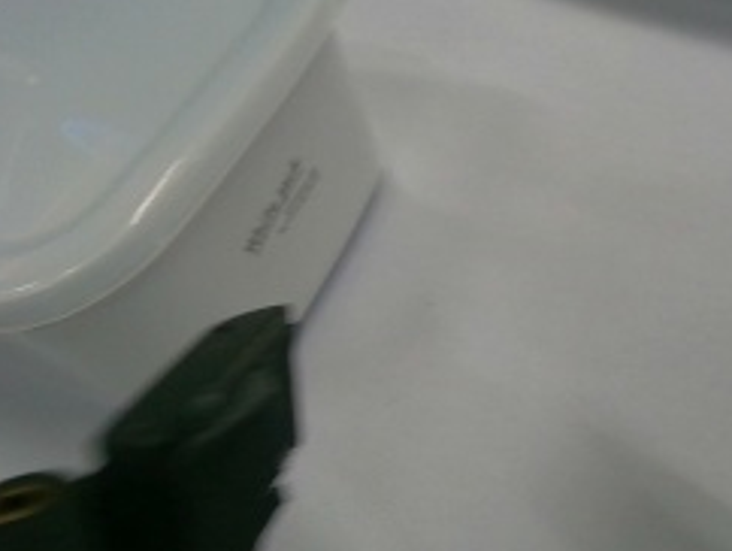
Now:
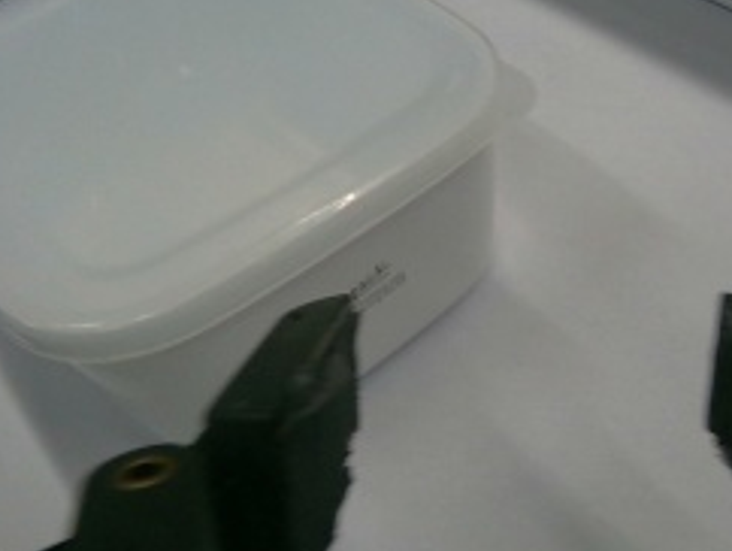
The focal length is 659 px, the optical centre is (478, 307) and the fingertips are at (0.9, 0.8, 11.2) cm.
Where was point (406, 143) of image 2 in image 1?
[255, 68]
